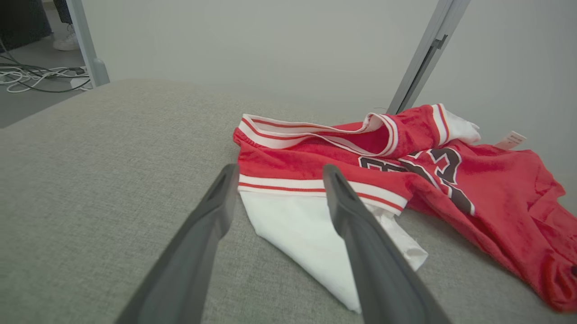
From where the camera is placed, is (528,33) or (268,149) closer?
(268,149)

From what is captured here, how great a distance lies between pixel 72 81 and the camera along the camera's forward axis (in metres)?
1.04

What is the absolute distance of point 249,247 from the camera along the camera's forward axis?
16.7cm

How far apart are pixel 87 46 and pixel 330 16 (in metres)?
0.83

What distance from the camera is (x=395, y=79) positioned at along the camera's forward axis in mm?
600

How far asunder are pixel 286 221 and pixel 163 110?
0.24 m

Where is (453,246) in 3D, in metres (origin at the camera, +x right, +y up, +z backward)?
(0.148, -0.080, -0.191)

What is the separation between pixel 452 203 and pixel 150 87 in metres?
0.46

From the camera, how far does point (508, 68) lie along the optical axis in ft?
1.75

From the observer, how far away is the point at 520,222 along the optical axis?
0.19 metres

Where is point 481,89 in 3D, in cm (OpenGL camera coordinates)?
(52.6, 18.3, -57.6)

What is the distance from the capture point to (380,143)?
0.779 ft

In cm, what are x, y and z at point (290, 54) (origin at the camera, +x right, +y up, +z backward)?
(0.8, 28.7, -61.3)

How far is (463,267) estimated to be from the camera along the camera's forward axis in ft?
0.58

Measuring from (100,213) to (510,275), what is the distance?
0.34 meters

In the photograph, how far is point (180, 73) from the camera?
2.324 ft

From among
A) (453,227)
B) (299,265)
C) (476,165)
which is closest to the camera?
(299,265)

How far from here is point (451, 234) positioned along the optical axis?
20.0 centimetres

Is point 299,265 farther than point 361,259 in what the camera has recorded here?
Yes

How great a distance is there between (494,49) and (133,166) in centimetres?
78.1

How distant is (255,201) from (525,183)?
30.7cm

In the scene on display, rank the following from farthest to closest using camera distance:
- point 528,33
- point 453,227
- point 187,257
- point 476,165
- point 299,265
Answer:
1. point 528,33
2. point 476,165
3. point 453,227
4. point 299,265
5. point 187,257

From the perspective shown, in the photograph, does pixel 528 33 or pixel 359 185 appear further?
pixel 528 33
